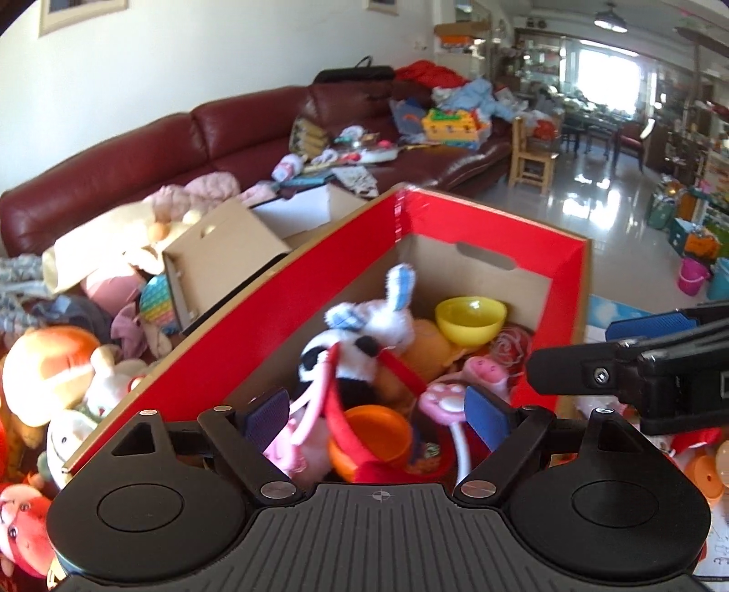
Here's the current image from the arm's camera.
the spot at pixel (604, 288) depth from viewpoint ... 5 feet.
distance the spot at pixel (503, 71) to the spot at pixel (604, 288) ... 13 feet.
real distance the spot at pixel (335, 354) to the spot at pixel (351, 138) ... 5 feet.
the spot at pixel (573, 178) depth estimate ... 10 feet.
